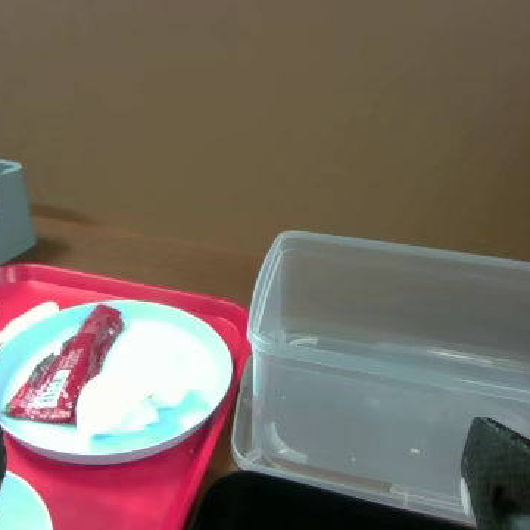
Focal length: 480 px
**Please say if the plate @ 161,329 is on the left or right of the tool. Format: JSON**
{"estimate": "left"}

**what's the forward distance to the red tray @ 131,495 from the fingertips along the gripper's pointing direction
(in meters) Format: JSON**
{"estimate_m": 0.130}

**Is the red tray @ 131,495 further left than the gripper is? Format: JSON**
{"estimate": true}

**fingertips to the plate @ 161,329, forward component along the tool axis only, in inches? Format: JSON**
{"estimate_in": 11.7}

